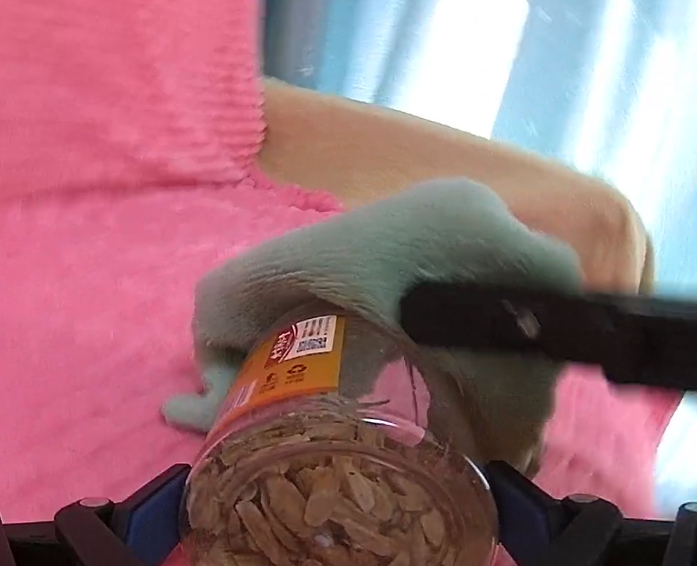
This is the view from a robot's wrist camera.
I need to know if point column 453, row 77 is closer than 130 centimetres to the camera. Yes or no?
yes
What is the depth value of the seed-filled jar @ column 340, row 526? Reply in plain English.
Approximately 10.8 centimetres.
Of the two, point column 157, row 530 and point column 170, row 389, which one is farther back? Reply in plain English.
Point column 170, row 389 is the more distant one.
